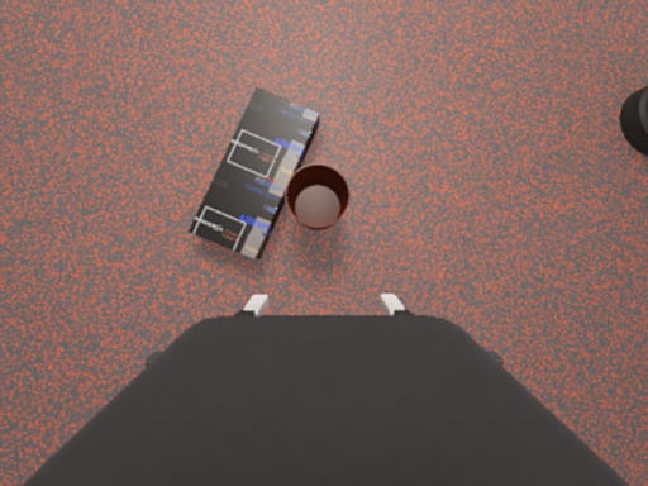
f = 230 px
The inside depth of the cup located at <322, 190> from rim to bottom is 4.9 centimetres.
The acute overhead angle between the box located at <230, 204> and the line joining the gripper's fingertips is 67 deg.
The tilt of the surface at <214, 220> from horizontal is 0 deg.
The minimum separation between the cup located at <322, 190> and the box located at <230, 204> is 0.9 centimetres.
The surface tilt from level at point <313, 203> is 0 deg.
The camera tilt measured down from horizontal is 85 deg.
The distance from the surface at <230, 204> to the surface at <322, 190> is 9.6 centimetres.
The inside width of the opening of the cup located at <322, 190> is 5.5 centimetres.
